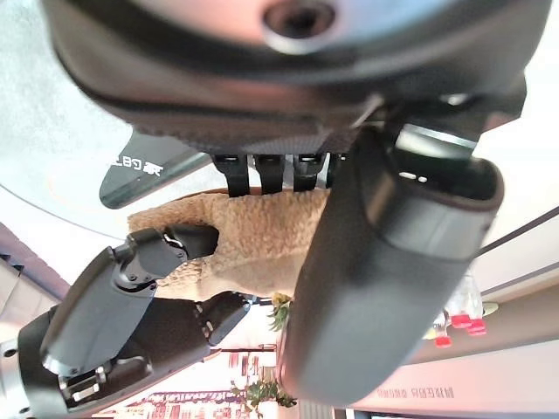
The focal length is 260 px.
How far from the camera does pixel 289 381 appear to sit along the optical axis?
102 millimetres

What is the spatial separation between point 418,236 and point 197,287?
0.166 m

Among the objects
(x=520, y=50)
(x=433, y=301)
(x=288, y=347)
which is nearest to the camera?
(x=520, y=50)

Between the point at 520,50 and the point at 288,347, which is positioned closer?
the point at 520,50

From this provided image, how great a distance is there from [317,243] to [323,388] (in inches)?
2.15

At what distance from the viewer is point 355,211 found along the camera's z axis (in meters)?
0.062

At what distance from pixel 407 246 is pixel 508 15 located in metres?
0.041

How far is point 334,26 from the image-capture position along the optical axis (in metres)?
0.041

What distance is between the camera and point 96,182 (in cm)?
49.2

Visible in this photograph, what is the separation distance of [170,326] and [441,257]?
0.221 m

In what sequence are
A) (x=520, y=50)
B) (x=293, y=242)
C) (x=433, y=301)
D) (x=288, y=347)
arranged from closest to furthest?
(x=520, y=50) → (x=433, y=301) → (x=288, y=347) → (x=293, y=242)

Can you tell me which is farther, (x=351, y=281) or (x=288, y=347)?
(x=288, y=347)

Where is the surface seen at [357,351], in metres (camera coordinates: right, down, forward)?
(0.019, 0.039, 0.079)

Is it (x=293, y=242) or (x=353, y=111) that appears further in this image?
(x=293, y=242)

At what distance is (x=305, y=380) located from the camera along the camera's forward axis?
0.093m

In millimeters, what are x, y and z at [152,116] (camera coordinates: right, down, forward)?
(-32, -24, 60)

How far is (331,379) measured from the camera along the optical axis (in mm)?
89

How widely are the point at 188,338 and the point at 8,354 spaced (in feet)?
0.379

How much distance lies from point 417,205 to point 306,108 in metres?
0.030

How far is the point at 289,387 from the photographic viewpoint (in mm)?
104

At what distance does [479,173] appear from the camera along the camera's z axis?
0.187 ft

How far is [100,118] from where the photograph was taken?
372 mm

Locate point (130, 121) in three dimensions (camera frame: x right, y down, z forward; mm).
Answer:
(-40, -24, 64)
